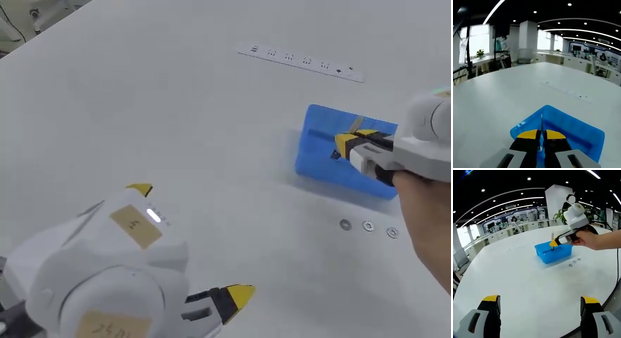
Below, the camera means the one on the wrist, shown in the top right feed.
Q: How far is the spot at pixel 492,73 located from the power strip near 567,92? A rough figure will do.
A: about 577 millimeters
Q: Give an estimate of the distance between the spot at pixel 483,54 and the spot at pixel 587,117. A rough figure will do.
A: about 3380 millimeters
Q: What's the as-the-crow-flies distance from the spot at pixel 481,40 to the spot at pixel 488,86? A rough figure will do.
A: about 4351 millimeters
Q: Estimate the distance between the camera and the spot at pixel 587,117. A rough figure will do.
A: about 230 millimeters
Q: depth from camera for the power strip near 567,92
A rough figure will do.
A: about 388 millimeters
